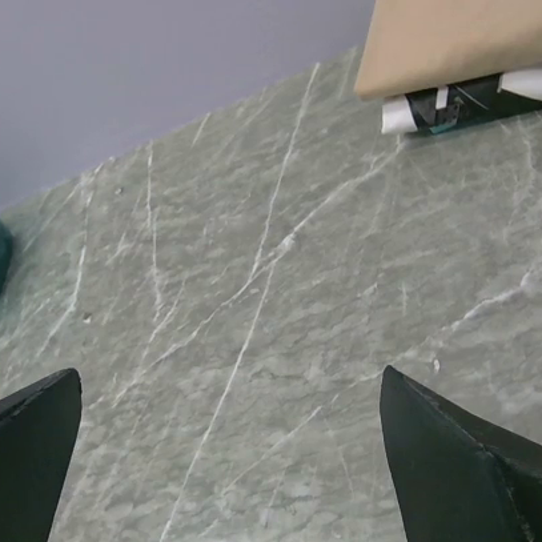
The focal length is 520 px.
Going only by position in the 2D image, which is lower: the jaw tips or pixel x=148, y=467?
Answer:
pixel x=148, y=467
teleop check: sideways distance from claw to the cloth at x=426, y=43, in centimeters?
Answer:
right by 14.6
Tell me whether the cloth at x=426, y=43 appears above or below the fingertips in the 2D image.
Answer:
above
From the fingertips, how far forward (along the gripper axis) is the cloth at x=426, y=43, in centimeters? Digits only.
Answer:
35.5
